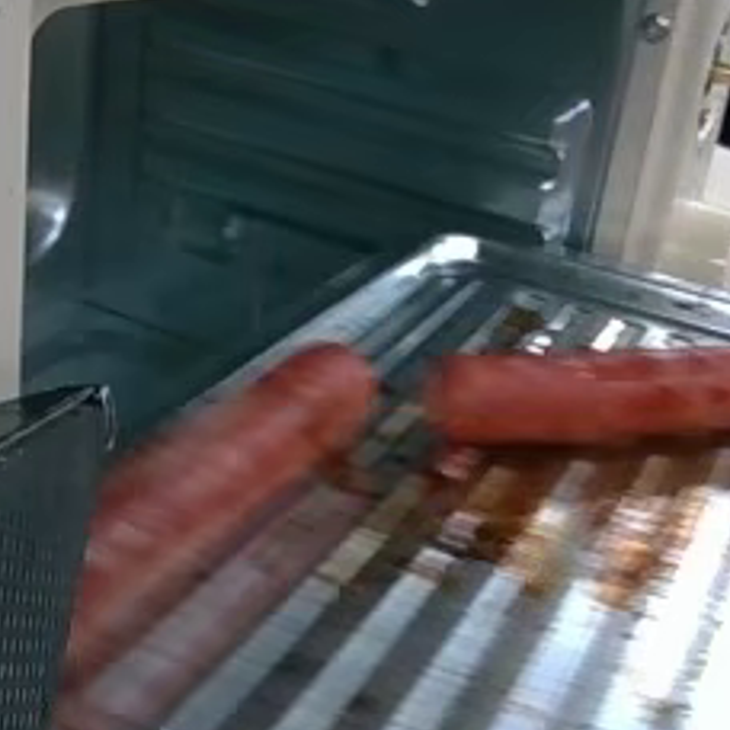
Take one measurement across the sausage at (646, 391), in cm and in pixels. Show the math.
Real size ≈ 2.2 cm
Edges: (645, 349), (648, 435)
Size in the image = √((648 - 645)² + (435 - 349)²) = 86 px
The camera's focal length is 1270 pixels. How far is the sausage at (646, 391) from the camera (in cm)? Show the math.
Depth = focal length · real size / size in the image = 1270 · 2.2 / 86 = 32.5 cm
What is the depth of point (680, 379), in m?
0.304
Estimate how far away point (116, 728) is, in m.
0.192
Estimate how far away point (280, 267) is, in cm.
45.8
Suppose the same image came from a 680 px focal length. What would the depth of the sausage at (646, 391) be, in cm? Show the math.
Depth = focal length · real size / size in the image = 680 · 2.2 / 86 = 17.4 cm
